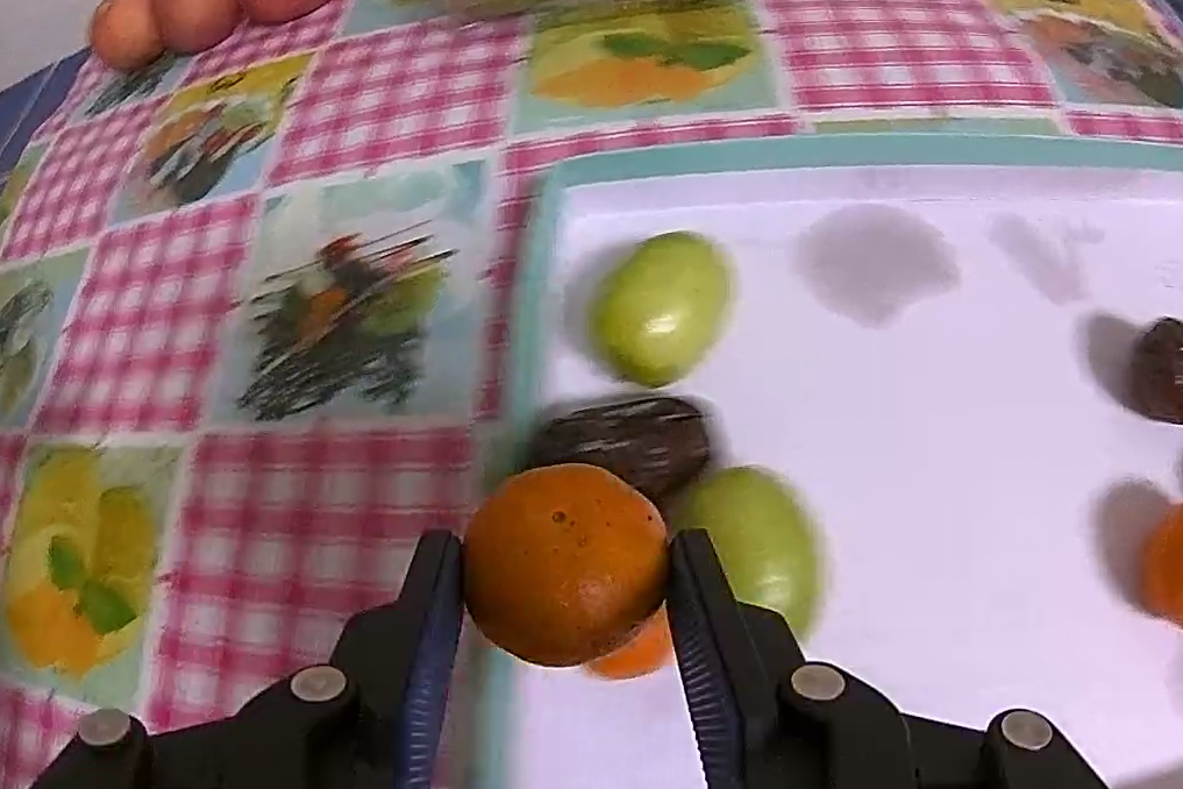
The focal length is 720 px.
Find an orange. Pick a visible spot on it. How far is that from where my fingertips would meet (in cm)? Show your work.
Where the fingertips would meet: at (563, 563), depth ≈ 12.9 cm
Orange: at (567, 564), depth ≈ 10.5 cm
Ahead = object depth - fingertip depth = 10.5 - 12.9 = -2.4 cm
Right of the fingertips ≈ 0.0 cm
Down from the fingertips ≈ -0.7 cm
Straight-line distance = √(ahead² + right² + down²) = √((-2.4)² + 0.0² + (-0.7)²) = 2.5 cm
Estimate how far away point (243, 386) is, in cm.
27.0
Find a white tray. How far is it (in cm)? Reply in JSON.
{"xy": [909, 149], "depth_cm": 22.1}
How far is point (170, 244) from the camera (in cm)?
32.3
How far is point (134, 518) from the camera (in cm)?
25.2
